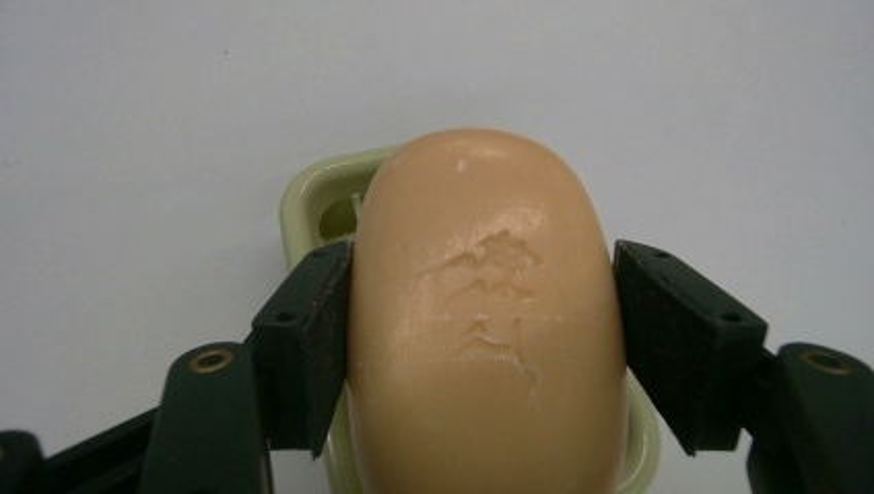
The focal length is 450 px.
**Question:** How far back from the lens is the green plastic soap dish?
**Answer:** About 14.8 centimeters.

